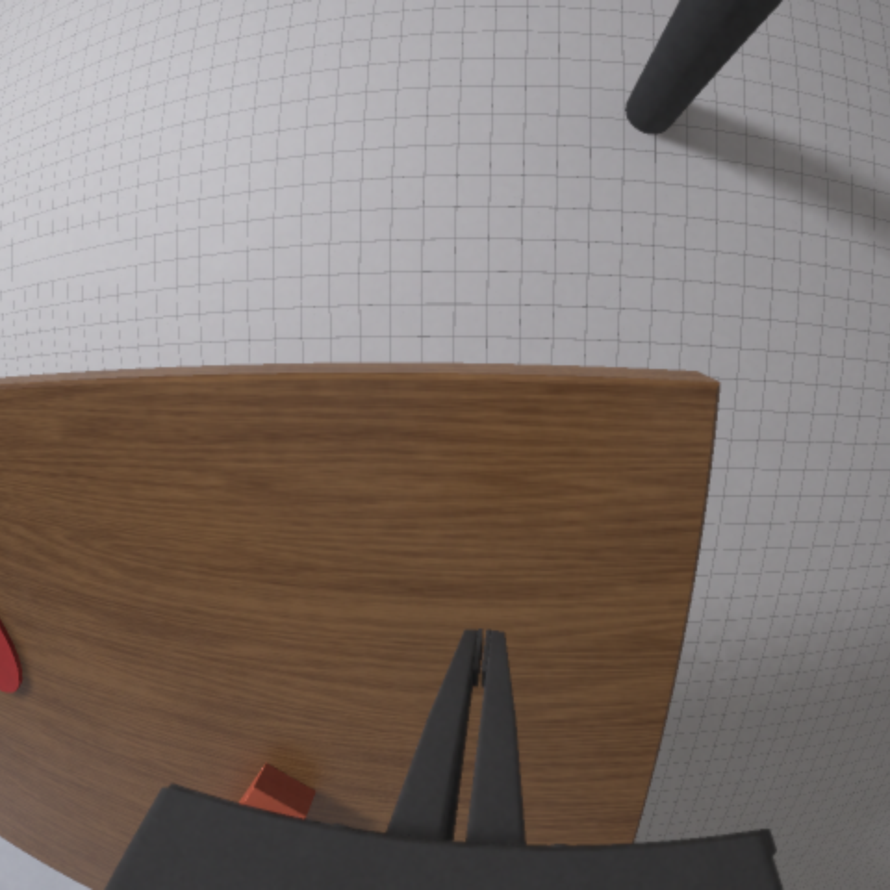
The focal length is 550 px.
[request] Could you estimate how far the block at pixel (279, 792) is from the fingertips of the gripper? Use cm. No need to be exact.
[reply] 17 centimetres
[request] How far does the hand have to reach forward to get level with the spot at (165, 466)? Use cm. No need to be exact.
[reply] 4 centimetres
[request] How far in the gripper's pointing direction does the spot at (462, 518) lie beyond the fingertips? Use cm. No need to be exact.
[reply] 4 centimetres
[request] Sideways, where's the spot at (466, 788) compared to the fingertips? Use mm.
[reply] 16 millimetres left
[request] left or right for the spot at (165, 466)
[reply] Left
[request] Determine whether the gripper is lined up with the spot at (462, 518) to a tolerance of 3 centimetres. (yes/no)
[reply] Yes
